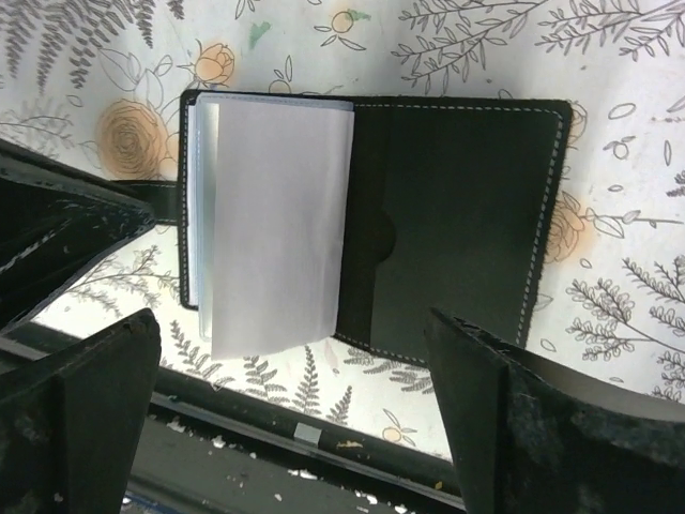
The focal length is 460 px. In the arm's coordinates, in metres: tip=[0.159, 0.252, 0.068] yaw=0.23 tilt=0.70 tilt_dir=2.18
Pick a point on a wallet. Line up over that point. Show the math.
Wallet: at (452, 174)
Where the gripper would land: (326, 281)
Error right in the picture ≈ 0.046 m
Error up in the picture ≈ 0.045 m
Picture right, in the arm's axes = (cos(yaw), sin(yaw)) = (cos(0.23), sin(0.23)) = (0.974, 0.228)
Picture up, in the arm's axes = (-sin(yaw), cos(yaw)) = (-0.228, 0.974)
Move = error right · picture right + error up · picture up = 0.046 · (0.974, 0.228) + 0.045 · (-0.228, 0.974) = (0.035, 0.054) m
Goal = tip + move = (0.159, 0.252) + (0.035, 0.054) = (0.194, 0.306) m
Distance to move = √(0.035² + 0.054²) = 0.064 m
Lined up to begin with (within 0.02 m)? 0.064 ≥ 0.02, so no
